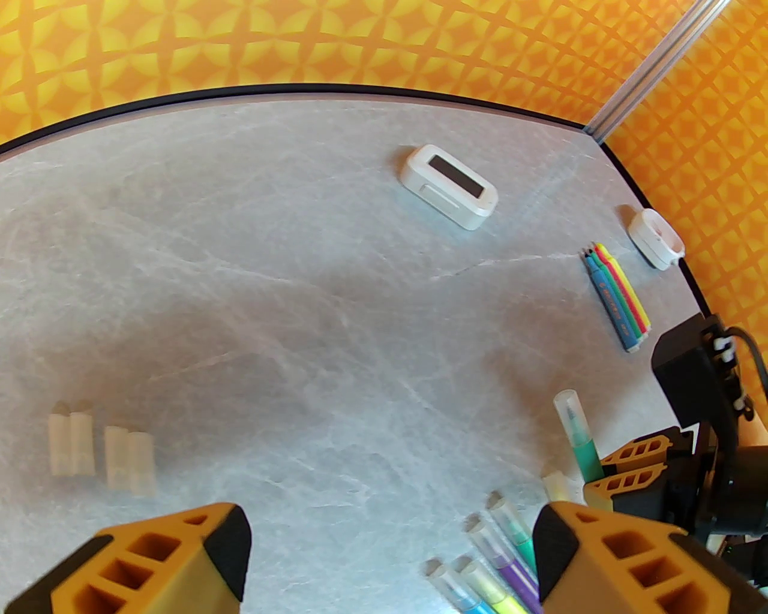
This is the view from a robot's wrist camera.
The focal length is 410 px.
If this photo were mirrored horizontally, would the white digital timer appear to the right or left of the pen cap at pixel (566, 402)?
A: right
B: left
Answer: A
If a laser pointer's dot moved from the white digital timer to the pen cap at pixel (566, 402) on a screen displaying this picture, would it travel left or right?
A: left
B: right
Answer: B
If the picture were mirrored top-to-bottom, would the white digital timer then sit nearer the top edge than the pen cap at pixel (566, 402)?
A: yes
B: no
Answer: B
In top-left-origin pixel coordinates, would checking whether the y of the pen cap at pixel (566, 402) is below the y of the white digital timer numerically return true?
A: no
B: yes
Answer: A
